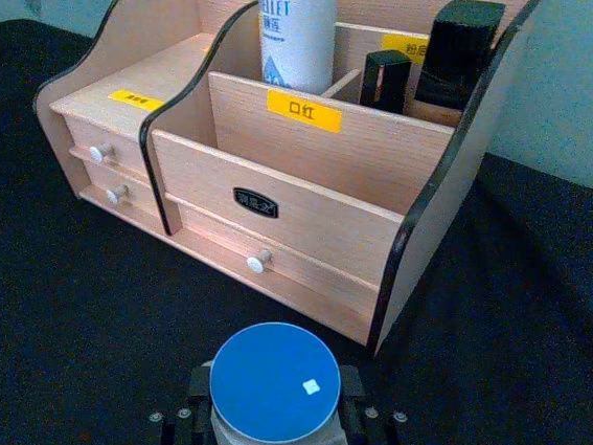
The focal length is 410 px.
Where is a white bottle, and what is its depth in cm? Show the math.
Position in the image: (296, 26)
Edge pixels: (261, 47), (333, 47)
Span in the image = 333 - 261 = 72 px
True span ≈ 4.2 cm
Depth = focal length × true span / span in the image = 410 × 4.2 / 72 = 23.9 cm
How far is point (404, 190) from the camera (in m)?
0.23
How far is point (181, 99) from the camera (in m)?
0.26
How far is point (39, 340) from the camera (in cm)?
25.8
